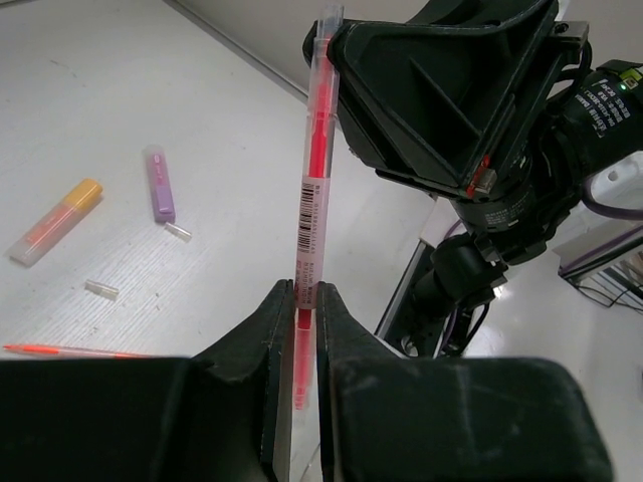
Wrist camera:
Query: I need the actual distance from the thin red highlighter pen located at (313, 181) to the purple highlighter located at (159, 184), not the on-screen one. Use centimetres. Leave out the unit.
Result: 41.4
Query: What depth would a depth sensor at the camera report for the thin red highlighter pen located at (313, 181)? Use centimetres. Leave out the unit.
Result: 13.9
Query: depth from camera for the purple highlighter located at (159, 184)
Use centimetres. Leave out the unit.
Result: 49.4
